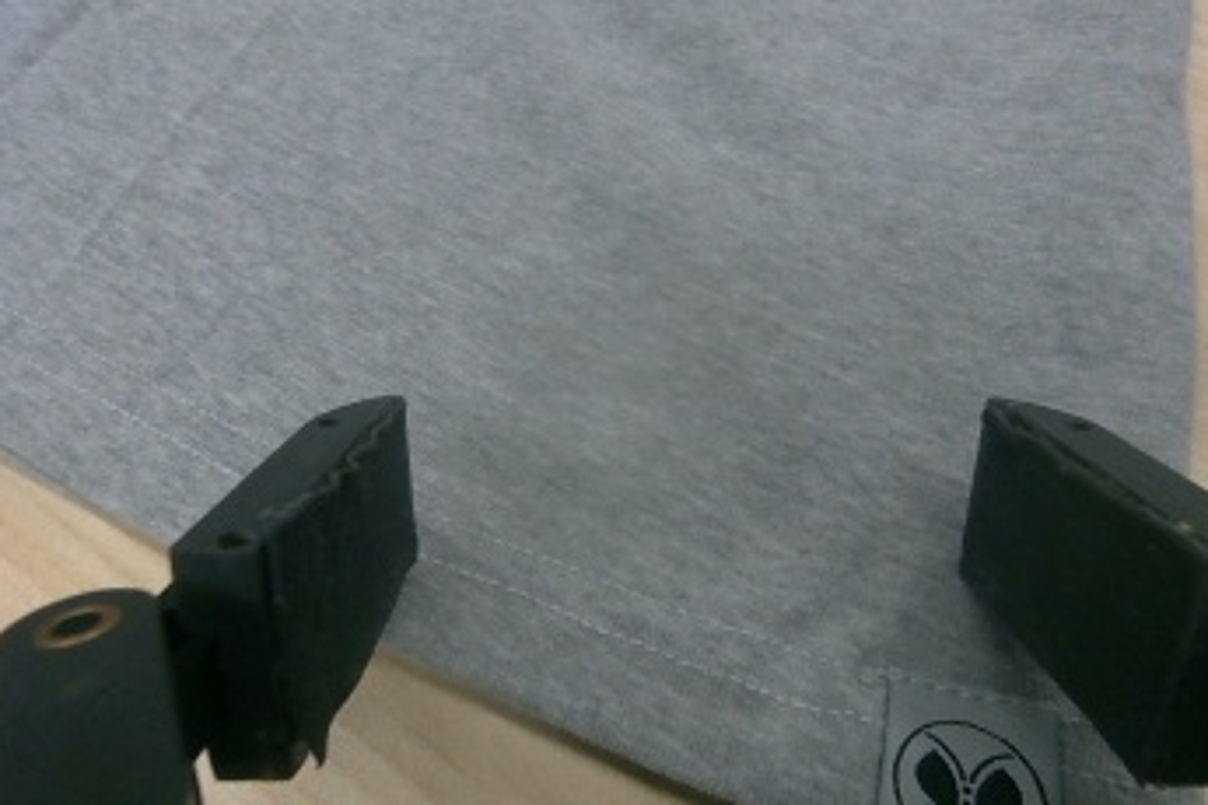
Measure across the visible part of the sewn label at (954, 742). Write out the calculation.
Actual size ≈ 2.2 cm
Edge pixels: (887, 742), (1059, 742)
Apparent size = 1059 - 887 = 172 px
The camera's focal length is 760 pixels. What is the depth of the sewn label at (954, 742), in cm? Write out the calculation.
Depth = focal length × actual size / apparent size = 760 × 2.2 / 172 = 9.7 cm
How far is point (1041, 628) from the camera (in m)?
0.078
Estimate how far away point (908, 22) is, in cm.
15.9
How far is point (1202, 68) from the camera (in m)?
0.151
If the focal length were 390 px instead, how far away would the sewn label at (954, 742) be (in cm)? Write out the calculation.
Depth = focal length × actual size / apparent size = 390 × 2.2 / 172 = 5.0 cm
